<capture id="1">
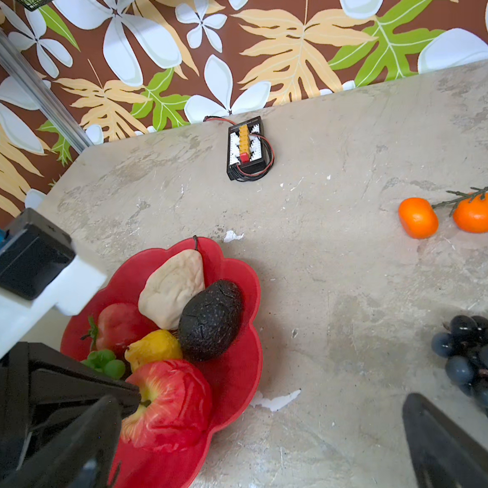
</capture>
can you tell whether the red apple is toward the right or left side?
Left.

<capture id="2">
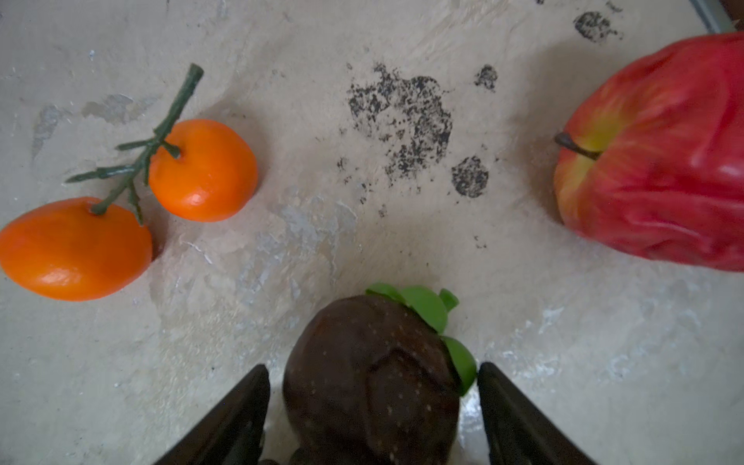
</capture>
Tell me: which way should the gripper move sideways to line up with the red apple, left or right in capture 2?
Right.

